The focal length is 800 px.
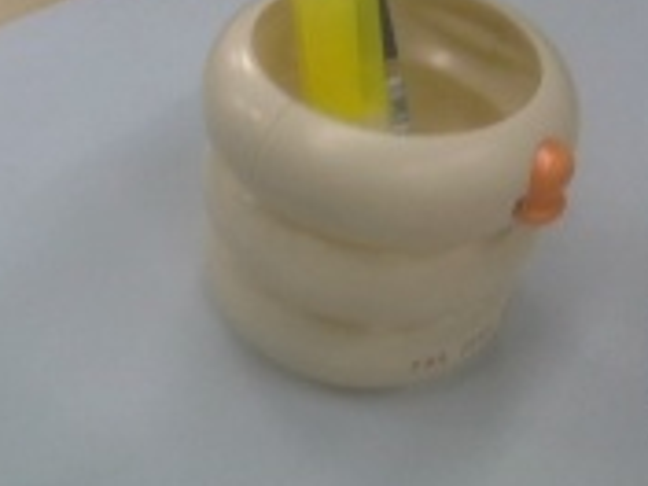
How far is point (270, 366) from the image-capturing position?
26.1 centimetres

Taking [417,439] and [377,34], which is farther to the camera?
[417,439]

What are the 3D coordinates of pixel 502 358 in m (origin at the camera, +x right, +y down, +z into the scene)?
(0.057, 0.038, 0.275)

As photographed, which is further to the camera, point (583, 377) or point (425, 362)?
point (583, 377)

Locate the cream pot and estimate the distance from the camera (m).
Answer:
(384, 182), 0.191 m

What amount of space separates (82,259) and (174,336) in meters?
0.048

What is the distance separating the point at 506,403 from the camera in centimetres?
26.4

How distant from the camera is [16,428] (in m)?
0.233

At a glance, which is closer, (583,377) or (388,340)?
(388,340)

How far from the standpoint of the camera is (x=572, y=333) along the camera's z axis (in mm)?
286

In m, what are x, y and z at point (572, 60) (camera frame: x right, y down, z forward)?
(0.118, -0.088, 0.401)

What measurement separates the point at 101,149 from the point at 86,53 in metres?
0.070

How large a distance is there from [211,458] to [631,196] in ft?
0.663

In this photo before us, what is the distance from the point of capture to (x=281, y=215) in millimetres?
210

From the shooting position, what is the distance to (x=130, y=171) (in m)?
0.315

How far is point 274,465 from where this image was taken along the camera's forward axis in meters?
0.238

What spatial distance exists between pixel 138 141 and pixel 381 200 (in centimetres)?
16.5

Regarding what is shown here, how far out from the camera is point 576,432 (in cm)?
25.9
